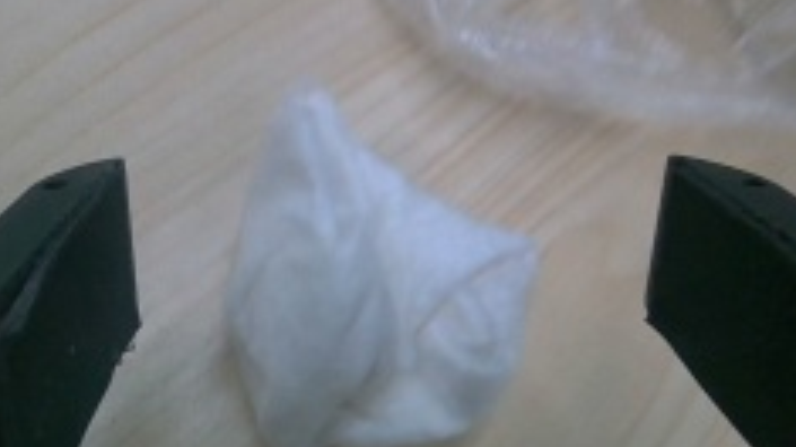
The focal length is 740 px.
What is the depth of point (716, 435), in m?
0.147
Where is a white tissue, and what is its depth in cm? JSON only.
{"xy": [377, 286], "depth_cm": 12.7}
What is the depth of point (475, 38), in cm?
17.2
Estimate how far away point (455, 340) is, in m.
0.135
